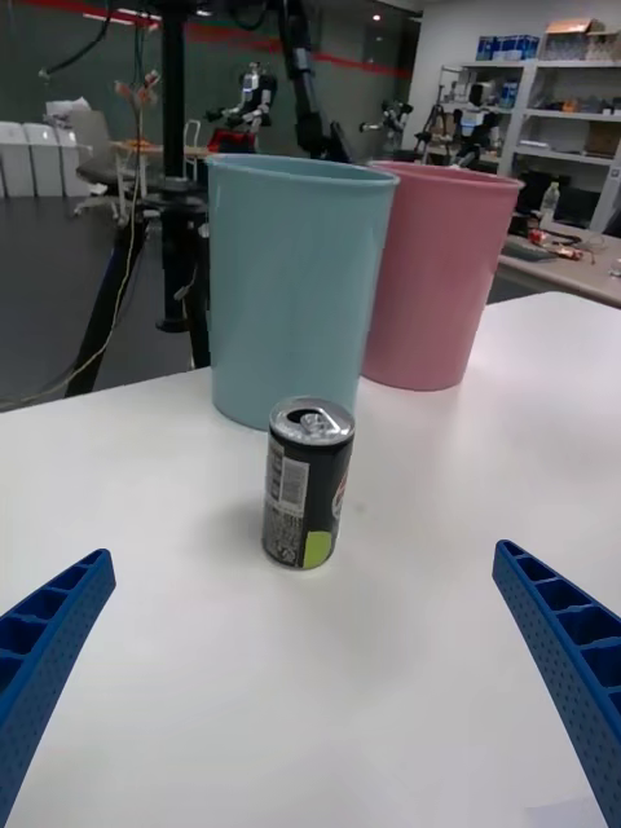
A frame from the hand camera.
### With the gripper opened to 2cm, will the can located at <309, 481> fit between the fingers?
no

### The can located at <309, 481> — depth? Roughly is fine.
That's 12in.

